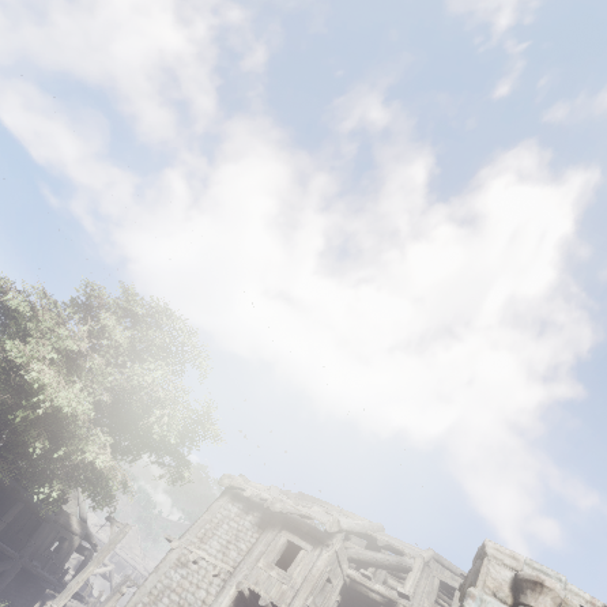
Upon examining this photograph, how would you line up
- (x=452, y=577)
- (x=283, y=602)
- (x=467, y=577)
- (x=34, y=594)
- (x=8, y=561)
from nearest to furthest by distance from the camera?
1. (x=467, y=577)
2. (x=283, y=602)
3. (x=452, y=577)
4. (x=8, y=561)
5. (x=34, y=594)

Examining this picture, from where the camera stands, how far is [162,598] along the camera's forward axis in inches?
536

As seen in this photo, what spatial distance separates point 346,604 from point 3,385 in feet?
50.3

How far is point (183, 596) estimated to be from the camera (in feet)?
44.5

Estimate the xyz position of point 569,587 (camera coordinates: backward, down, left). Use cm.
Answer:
(-675, 493, -460)

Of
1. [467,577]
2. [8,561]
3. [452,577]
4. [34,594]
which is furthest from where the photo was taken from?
[34,594]

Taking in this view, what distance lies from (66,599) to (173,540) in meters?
5.11

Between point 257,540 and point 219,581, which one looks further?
point 257,540

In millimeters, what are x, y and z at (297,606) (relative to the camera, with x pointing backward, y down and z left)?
(-12786, 9728, 179)

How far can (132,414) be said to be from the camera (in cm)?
1791

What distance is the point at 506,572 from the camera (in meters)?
6.92

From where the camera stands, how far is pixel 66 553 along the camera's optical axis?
26.2 m

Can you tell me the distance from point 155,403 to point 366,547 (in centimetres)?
1124

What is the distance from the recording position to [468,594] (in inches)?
263

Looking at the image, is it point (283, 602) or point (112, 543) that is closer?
point (283, 602)

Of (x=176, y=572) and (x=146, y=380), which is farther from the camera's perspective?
(x=146, y=380)

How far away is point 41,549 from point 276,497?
1887 cm

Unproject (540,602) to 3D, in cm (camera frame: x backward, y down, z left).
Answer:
(-626, 482, -381)

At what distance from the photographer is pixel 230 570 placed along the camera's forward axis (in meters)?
14.0

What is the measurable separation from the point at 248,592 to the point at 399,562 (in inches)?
229

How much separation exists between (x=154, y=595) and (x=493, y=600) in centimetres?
1193

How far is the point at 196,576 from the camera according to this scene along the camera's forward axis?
1408 cm

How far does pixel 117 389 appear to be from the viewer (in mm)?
18359
